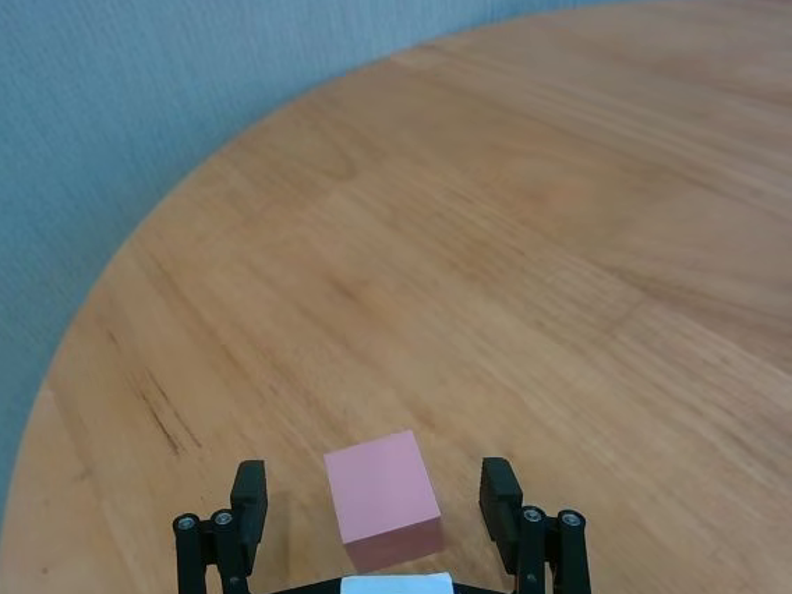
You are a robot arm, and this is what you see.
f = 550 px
1. Could you tell me whether the pink block would fit into a gap 10 millimetres wide? Return a boolean.
false
